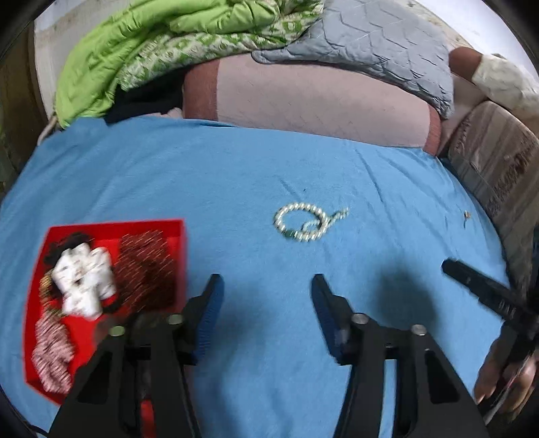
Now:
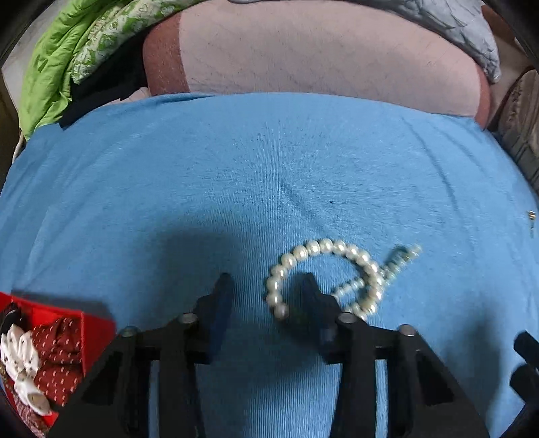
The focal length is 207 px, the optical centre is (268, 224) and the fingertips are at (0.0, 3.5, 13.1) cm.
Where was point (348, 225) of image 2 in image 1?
[313, 199]
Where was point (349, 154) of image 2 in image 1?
[317, 168]
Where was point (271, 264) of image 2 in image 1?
[275, 211]
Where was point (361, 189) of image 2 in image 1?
[322, 185]
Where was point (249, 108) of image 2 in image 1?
[260, 139]
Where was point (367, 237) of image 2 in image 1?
[321, 205]
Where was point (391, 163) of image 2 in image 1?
[341, 174]
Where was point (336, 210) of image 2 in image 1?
[307, 193]
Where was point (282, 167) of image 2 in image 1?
[280, 172]
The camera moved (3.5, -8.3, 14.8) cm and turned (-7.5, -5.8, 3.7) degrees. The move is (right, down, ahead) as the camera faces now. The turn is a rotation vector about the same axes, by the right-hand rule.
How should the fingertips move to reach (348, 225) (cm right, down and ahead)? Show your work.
In image 1: (313, 199)
Lens distortion: small
Corrected for the turn = (313, 199) rotated by (7.5, 5.8, -3.7) degrees = (334, 166)
Shift in y = 166 - 225 = -59 px
Pixels from centre = 166 - 224 = -58 px
Depth = (focal length × move down - pixels from centre × move ahead) / shift = (207 × (-8.3) - (-58) × 14.8) / (-59) = (-1718.1 - (-858.4)) / (-59) = -859.7 / (-59) = 14.6 cm
Right of the camera ≈ 5.9 cm
Down from the camera ≈ 0.1 cm
From the fingertips = (right, down, depth) - fingertips = (5.9, 0.1, 14.6) - (0.0, 3.5, 13.1) = (5.9, -3.4, 1.5) cm
Between the fingers? no
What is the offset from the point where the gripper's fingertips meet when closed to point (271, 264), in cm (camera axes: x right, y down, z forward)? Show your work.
In image 1: (275, 211)
Lens distortion: small
Corrected for the turn = (275, 211) rotated by (7.5, 5.8, -3.7) degrees = (295, 182)
Shift in y = 182 - 264 = -82 px
Pixels from centre = 182 - 224 = -42 px
Depth = (focal length × move down - pixels from centre × move ahead) / shift = (207 × (-8.3) - (-42) × 14.8) / (-82) = (-1718.1 - (-621.6)) / (-82) = -1096.5 / (-82) = 13.4 cm
Right of the camera = (x - centre x) × depth / focal length = (271 - 268) × 13.4 / 207 = 0.2 cm
Down from the camera = (y - centre y) × depth / focal length = (264 - 224) × 13.4 / 207 = 2.6 cm
From the fingertips = (right, down, depth) - fingertips = (0.2, 2.6, 13.4) - (0.0, 3.5, 13.1) = (0.2, -0.9, 0.3) cm
Between the fingers? maybe
